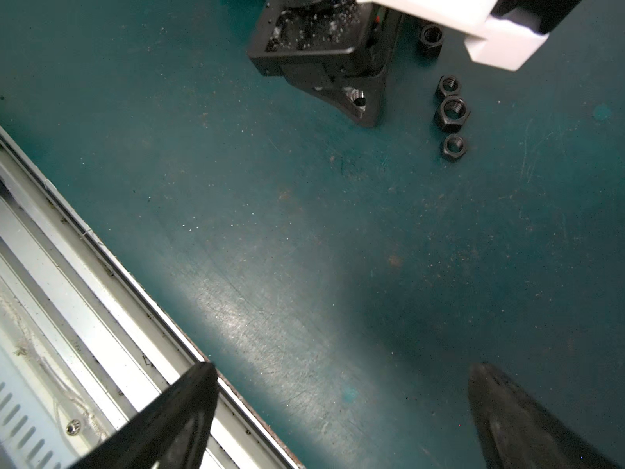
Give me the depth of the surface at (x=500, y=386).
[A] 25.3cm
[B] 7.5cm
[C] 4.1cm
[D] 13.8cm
[B]
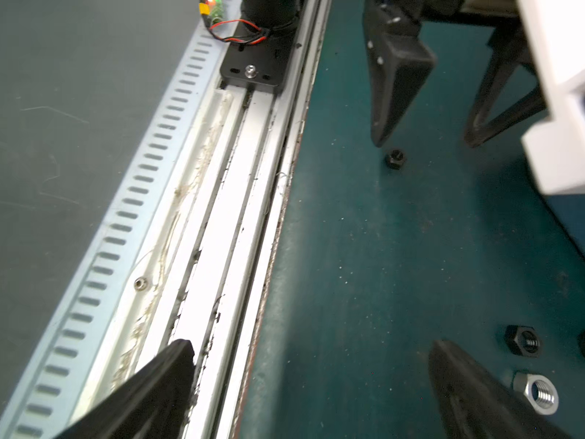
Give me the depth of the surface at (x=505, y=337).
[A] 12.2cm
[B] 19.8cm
[B]
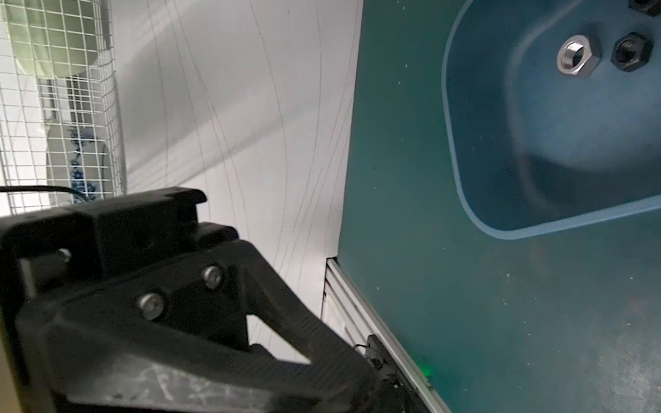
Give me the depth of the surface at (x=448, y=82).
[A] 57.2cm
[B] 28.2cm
[B]
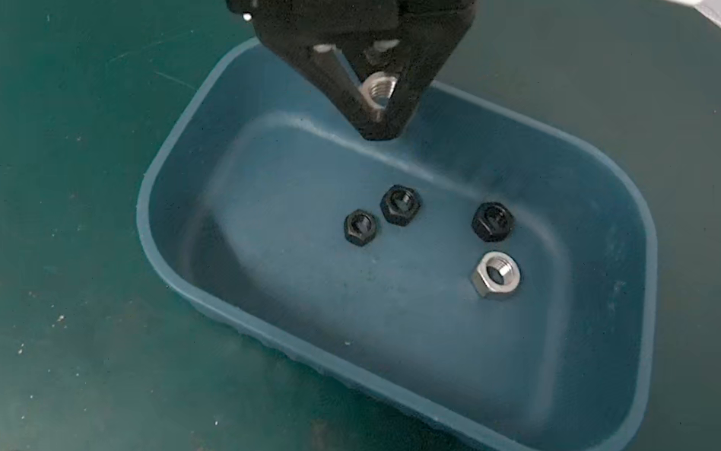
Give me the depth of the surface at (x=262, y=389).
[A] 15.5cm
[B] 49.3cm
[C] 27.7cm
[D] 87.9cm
[C]
